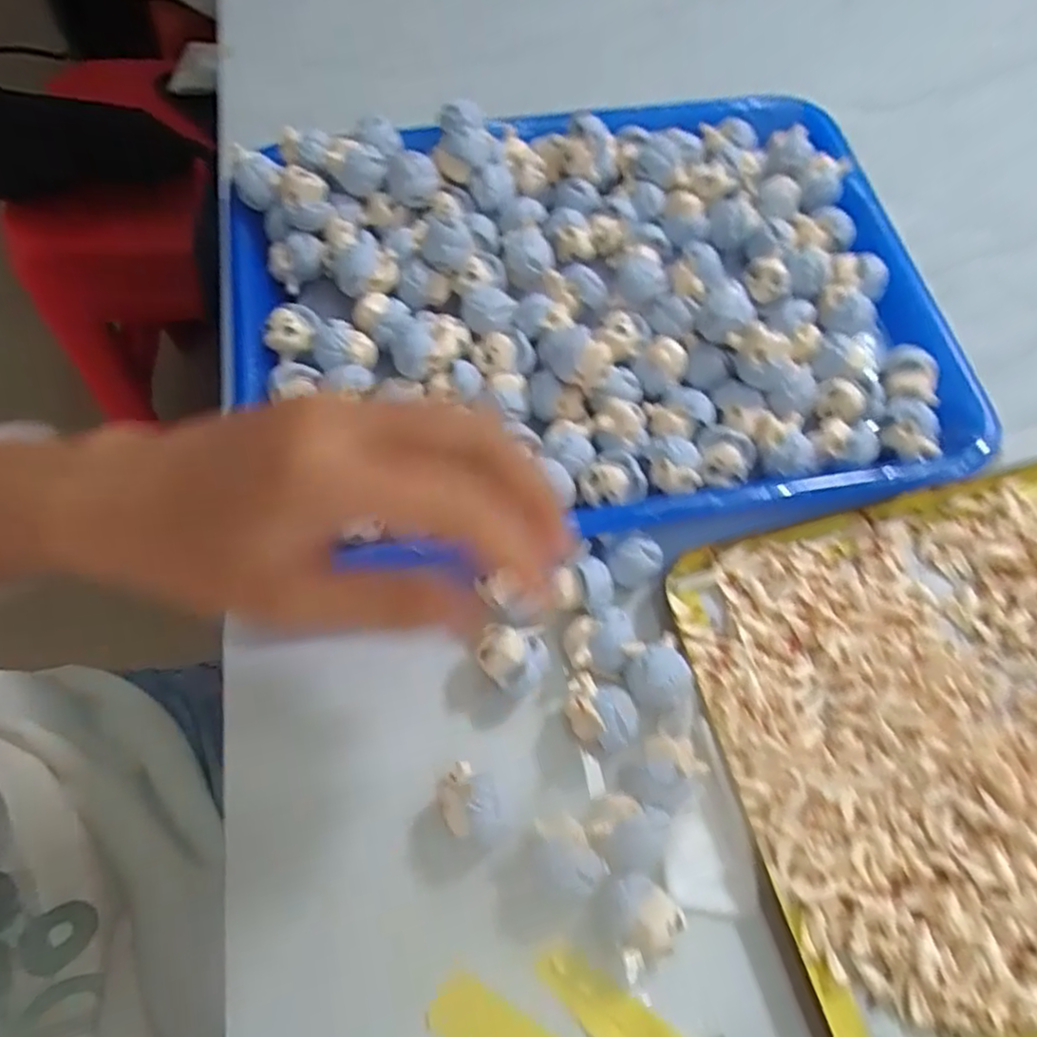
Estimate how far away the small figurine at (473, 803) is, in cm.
24.8
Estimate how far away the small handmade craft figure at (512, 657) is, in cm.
27.0
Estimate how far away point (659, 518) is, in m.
0.316
